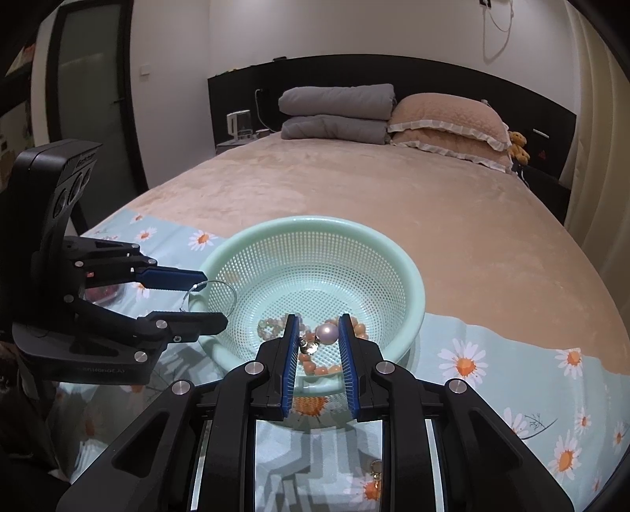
Which of the spot at pixel (298, 436) and the spot at pixel (197, 347) is at the front, depth-wise?
Options: the spot at pixel (197, 347) | the spot at pixel (298, 436)
the spot at pixel (298, 436)

How much greater is the camera distance to the spot at pixel (176, 258) than to the pearl earring at (328, 333)?
Options: 1.5 inches | 5.1 inches | 9.4 inches | 2.7 inches
9.4 inches

Does the spot at pixel (390, 308) or the spot at pixel (238, 172) sit farther from the camera?
Options: the spot at pixel (238, 172) | the spot at pixel (390, 308)
the spot at pixel (238, 172)

